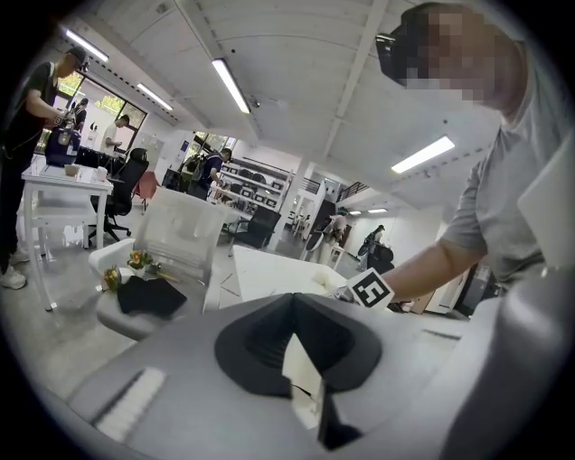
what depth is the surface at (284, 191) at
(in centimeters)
302.6 cm.
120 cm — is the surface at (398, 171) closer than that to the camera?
No.
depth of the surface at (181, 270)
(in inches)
26.0 in.
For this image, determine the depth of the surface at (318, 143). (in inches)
114.4 in.
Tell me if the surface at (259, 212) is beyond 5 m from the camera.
No.
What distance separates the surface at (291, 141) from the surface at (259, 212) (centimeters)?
225.8 cm.
